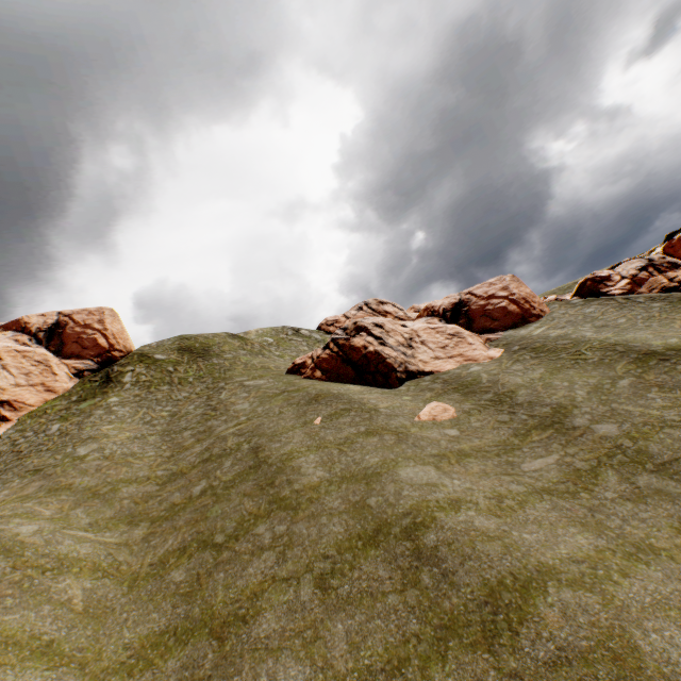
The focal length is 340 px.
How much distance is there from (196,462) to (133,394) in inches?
683

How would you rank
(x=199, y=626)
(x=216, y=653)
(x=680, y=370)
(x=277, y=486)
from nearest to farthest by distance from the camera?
(x=216, y=653) → (x=199, y=626) → (x=277, y=486) → (x=680, y=370)

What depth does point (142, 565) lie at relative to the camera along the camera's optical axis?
42.2 feet

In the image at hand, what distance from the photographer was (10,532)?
43.9 feet

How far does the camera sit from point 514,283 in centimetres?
3381

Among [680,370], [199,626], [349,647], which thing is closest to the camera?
[349,647]

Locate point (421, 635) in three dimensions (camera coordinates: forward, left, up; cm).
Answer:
(840, -201, -728)

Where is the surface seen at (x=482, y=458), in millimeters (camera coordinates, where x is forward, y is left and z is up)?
(15328, -6395, -5293)

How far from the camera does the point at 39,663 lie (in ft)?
29.7

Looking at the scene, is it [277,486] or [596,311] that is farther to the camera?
[596,311]

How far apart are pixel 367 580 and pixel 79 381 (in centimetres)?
3919

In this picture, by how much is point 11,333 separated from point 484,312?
166 ft

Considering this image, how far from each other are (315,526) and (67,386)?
3576 centimetres

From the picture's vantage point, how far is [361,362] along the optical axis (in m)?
28.9

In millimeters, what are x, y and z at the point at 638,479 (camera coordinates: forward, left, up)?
(12133, -10635, -4948)

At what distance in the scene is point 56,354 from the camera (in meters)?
39.5

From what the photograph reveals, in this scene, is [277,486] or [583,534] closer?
[583,534]

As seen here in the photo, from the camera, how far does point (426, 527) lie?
1113 centimetres

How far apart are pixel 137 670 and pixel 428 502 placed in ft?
31.4

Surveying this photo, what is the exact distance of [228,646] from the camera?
30.2 ft

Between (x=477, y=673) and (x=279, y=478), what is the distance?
9905 millimetres

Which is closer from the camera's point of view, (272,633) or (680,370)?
(272,633)

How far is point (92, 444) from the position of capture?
23016 millimetres
